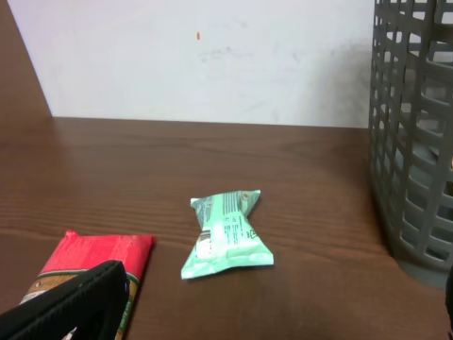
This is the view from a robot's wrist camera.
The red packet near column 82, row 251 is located twenty-eight centimetres from the end effector's fingertips.
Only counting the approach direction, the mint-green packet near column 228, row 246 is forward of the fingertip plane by sixteen centimetres.
